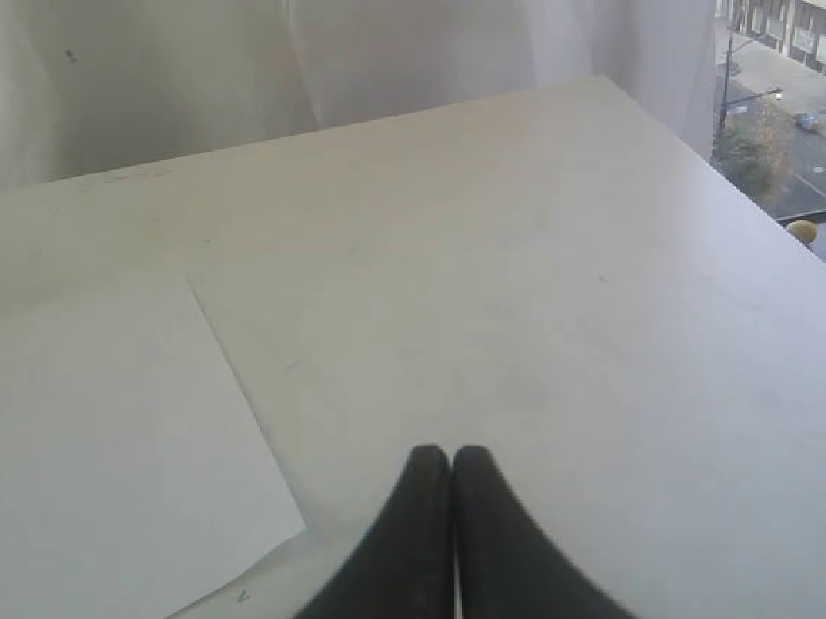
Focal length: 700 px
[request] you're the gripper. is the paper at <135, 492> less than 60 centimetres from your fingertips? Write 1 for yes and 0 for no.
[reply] 1
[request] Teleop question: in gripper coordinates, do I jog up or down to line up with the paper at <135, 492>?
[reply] down
